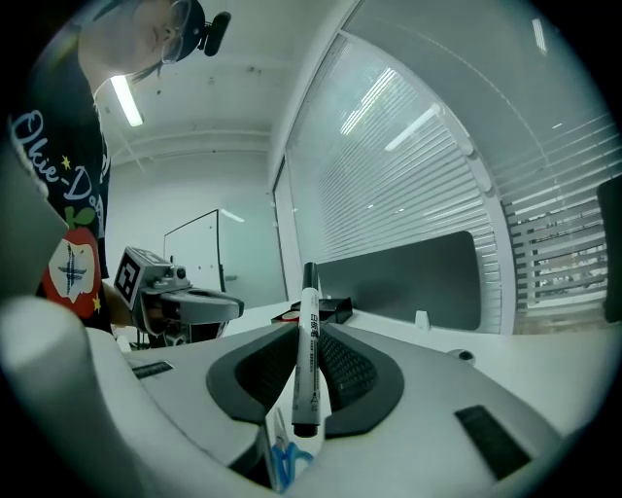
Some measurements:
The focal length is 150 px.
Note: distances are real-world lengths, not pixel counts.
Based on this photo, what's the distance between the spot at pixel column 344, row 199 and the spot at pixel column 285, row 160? About 117.7 cm, straight-line.
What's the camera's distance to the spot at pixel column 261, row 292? I'd estimate 202.1 cm.
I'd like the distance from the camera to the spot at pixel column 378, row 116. That's 42.4 cm.
